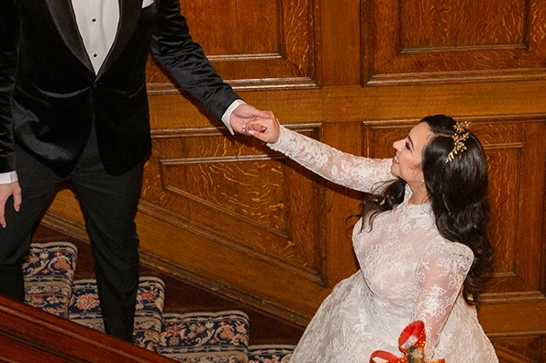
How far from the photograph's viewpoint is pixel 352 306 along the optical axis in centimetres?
368

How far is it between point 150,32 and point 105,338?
122 centimetres

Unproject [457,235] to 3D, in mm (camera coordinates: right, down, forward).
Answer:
(561, 163, 3453)

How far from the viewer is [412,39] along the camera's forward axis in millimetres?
4396

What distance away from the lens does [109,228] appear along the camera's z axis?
3715 mm

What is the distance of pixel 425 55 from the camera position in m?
4.41

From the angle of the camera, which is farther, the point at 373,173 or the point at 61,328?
the point at 373,173

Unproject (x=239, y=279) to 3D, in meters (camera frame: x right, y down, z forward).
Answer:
(-0.13, 0.40, 4.72)

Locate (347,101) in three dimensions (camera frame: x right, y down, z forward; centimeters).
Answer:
(29, -32, 446)

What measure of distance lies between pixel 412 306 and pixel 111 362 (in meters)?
1.18

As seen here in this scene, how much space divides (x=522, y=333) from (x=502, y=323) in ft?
0.35

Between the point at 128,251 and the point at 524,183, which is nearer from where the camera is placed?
the point at 128,251

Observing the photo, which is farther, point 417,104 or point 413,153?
point 417,104

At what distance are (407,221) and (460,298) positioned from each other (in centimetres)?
39

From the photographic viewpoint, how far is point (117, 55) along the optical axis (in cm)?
347

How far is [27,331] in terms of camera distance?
2641 mm

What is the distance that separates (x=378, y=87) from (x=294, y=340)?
1118 mm

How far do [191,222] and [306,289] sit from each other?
0.57 m

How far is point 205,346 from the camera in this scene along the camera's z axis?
14.4 ft

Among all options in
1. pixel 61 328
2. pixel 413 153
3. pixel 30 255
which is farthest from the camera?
pixel 30 255

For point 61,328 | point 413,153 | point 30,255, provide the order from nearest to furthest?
point 61,328
point 413,153
point 30,255

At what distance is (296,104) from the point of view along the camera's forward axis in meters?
4.46

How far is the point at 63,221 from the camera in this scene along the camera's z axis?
4482 mm
